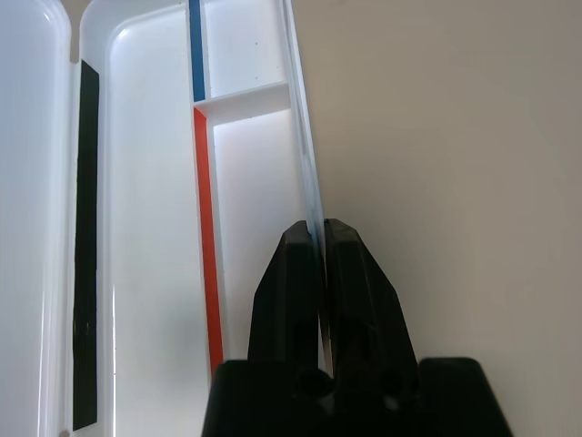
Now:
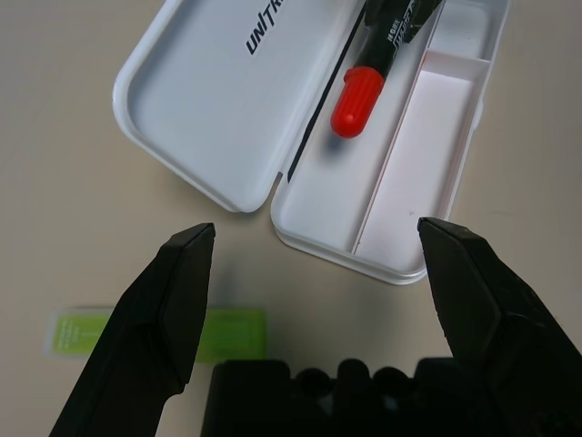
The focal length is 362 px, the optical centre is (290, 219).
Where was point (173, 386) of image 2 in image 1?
on the gripper
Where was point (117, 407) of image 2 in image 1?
on the gripper
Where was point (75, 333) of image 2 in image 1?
out of view
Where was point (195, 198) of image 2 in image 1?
out of view
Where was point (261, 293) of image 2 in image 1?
out of view
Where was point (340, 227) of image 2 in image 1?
out of view
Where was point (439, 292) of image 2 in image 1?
on the gripper
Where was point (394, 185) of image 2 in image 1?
hidden
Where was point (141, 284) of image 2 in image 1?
on the gripper
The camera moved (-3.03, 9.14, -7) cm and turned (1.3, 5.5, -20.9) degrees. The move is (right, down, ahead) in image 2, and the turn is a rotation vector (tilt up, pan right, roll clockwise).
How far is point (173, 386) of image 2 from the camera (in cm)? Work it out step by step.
Same point in image 1: it moves with the camera, so can't triangulate
Estimated depth ≈ 8.7 cm
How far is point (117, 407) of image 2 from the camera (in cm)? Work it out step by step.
Same point in image 1: it moves with the camera, so can't triangulate
Estimated depth ≈ 6.7 cm
